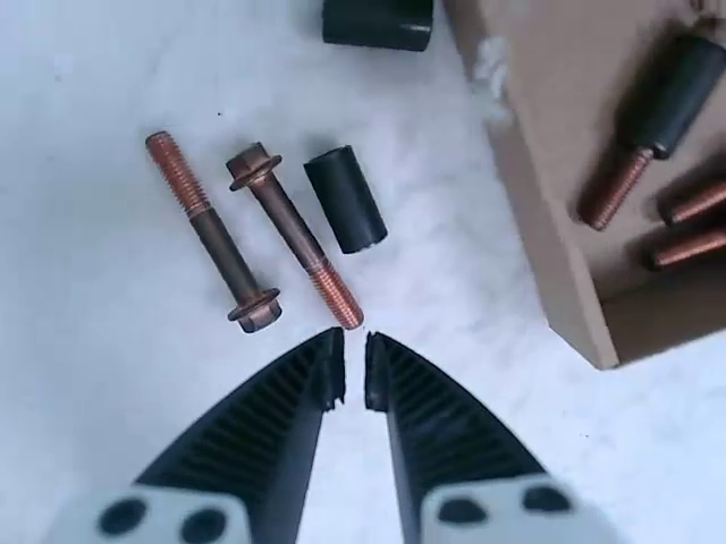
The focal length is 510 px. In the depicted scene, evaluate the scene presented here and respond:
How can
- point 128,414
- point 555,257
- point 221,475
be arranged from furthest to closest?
point 128,414
point 555,257
point 221,475

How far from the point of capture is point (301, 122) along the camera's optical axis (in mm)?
178

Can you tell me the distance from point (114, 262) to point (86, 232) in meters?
0.01

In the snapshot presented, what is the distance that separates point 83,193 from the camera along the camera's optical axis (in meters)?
0.18

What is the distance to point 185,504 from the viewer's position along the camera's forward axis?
0.236ft

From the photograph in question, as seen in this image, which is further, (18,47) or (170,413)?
(170,413)

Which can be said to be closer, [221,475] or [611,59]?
[221,475]

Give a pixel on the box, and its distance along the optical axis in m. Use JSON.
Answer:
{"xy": [534, 193], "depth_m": 0.158}

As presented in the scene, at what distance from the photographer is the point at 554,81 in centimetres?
17.9

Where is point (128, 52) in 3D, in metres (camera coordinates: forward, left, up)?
(0.168, 0.080, 0.072)

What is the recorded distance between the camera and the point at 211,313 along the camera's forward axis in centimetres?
19.2

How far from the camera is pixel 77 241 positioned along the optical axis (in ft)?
0.59

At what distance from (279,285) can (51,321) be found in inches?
3.28

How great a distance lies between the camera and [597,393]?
0.21 m

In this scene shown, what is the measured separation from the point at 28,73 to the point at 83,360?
0.10 metres

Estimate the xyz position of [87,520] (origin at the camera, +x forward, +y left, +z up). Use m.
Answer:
(0.069, 0.038, -0.033)

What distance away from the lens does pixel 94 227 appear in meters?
0.18

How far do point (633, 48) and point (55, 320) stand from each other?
228 mm
